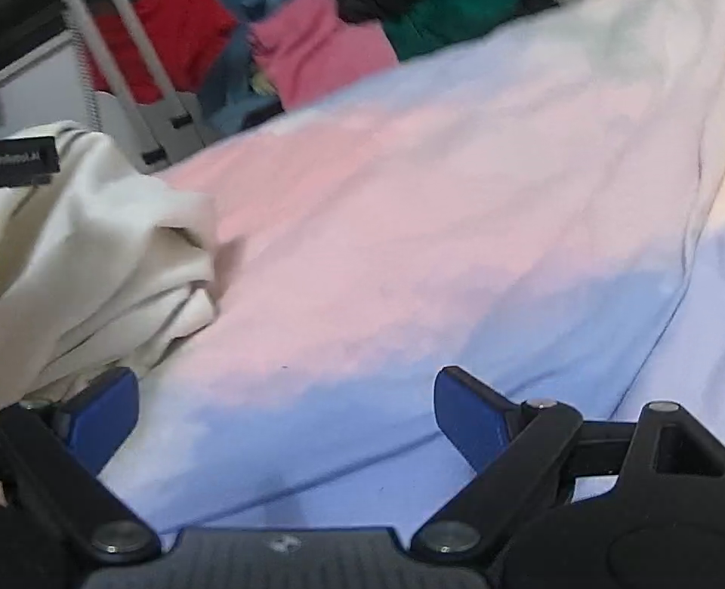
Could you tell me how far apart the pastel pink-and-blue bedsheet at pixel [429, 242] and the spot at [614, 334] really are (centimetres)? About 14.4 centimetres.
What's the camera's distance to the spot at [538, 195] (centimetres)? About 36.7 centimetres.
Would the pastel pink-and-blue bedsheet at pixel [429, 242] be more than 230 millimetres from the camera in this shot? Yes.
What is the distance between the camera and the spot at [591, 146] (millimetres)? About 388 millimetres.
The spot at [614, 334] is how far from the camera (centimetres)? About 25.6 centimetres.
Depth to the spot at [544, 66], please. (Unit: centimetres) About 49.6 centimetres.
